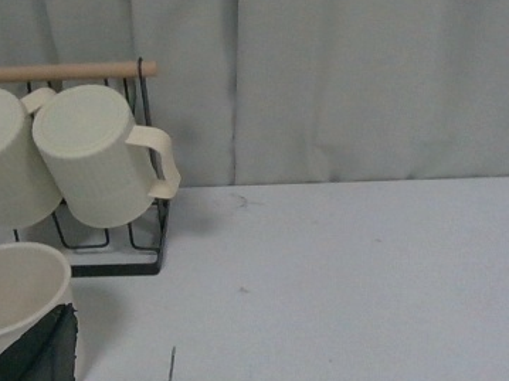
Q1. how much left or right till im lined up with the cup seen at (92, 146)
Report lengths in meters.
A1. My estimate is 0.113 meters left.

Q2. The cup seen at (92, 146): still ahead of the fingertips after they advance 0.39 meters in the direction they face? True or false?
A2. False.

